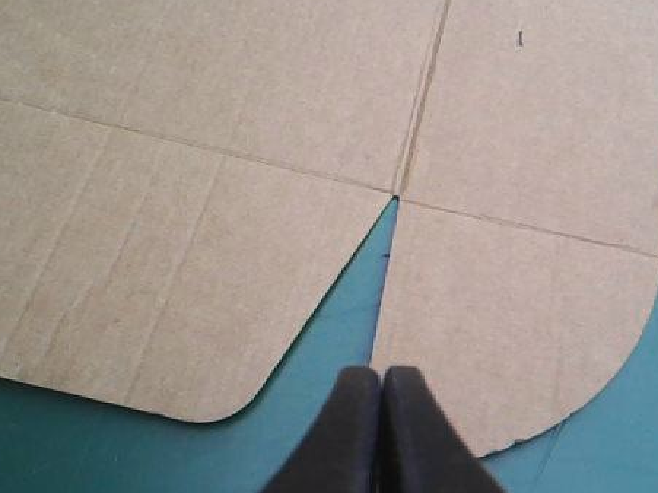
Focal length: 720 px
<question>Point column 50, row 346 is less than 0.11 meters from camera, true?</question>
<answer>nope</answer>
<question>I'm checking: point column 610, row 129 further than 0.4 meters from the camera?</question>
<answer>nope</answer>
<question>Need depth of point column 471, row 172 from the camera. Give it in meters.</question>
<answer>It's 0.271 meters away.</answer>
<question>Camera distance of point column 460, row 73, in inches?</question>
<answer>11.5 inches.</answer>
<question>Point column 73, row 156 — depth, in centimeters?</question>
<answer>It's 27.1 centimeters away.</answer>
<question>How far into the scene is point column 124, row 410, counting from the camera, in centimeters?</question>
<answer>Depth: 23.4 centimeters.</answer>
